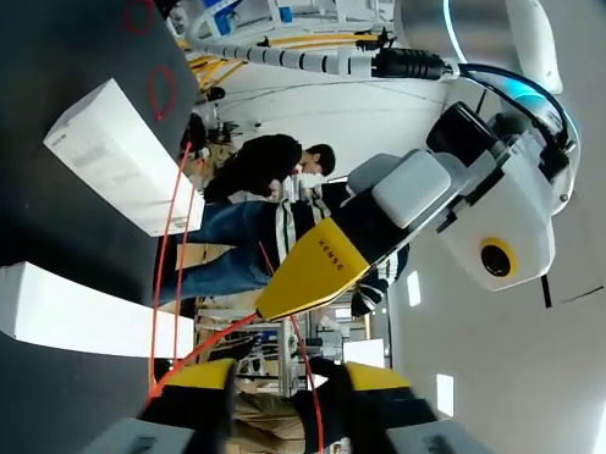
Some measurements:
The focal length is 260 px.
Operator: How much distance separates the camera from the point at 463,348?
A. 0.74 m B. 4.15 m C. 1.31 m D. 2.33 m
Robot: D. 2.33 m
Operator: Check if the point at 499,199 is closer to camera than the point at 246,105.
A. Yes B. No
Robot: A. Yes
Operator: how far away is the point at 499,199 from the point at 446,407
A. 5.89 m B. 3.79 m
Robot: B. 3.79 m
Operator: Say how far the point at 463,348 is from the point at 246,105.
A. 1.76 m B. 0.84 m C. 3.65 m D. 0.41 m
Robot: C. 3.65 m
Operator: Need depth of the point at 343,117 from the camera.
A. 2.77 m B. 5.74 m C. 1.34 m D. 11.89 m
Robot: A. 2.77 m
